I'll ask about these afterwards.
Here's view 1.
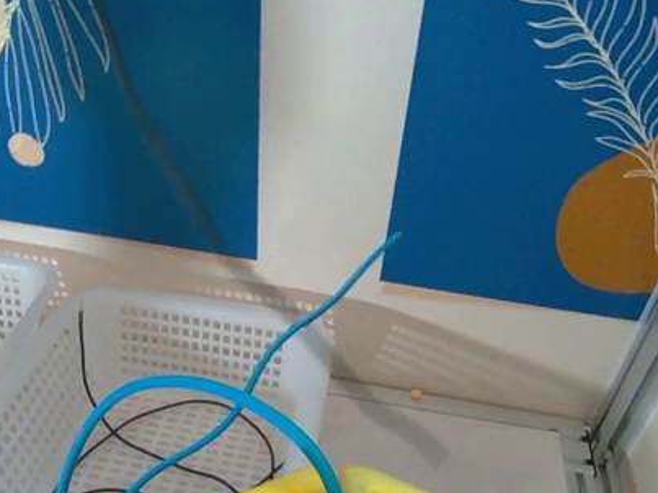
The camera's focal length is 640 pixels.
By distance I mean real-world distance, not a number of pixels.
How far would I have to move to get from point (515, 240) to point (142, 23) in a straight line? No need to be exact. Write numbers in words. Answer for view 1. Three hundred seventy millimetres
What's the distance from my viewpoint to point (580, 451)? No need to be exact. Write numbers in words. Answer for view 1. Six hundred fifty-seven millimetres
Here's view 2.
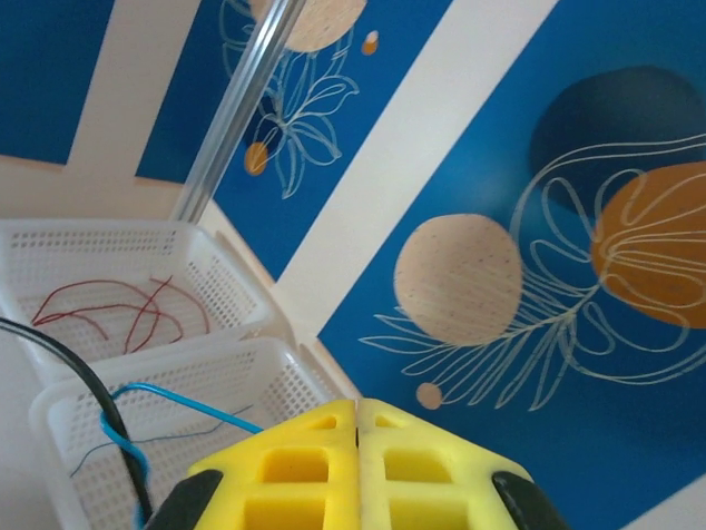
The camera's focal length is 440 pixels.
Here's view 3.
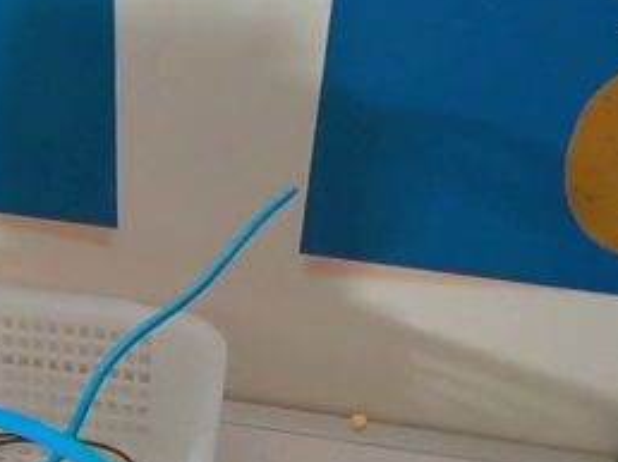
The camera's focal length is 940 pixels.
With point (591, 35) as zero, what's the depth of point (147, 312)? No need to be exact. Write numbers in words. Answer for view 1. One hundred forty-four millimetres
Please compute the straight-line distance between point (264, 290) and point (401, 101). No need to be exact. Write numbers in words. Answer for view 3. One hundred seventy millimetres
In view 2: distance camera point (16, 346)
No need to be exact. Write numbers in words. Five hundred forty-seven millimetres
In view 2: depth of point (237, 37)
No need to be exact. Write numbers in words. Seven hundred nineteen millimetres
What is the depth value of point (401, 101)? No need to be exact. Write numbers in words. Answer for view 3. Five hundred sixty-three millimetres
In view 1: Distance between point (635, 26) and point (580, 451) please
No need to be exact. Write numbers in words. Four hundred nineteen millimetres
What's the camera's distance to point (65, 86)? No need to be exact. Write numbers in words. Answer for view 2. Six hundred thirteen millimetres
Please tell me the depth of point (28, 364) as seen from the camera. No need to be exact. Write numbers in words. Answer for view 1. Five hundred forty-four millimetres
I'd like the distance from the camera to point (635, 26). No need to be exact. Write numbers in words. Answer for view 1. Four hundred sixty-nine millimetres
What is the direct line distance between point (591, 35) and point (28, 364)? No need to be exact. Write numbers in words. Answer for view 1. Five hundred twenty-four millimetres
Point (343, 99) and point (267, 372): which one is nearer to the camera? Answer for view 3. Point (343, 99)
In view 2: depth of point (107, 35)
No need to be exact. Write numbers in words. Six hundred three millimetres
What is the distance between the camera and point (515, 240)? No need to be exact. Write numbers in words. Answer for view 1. Five hundred eighty-five millimetres
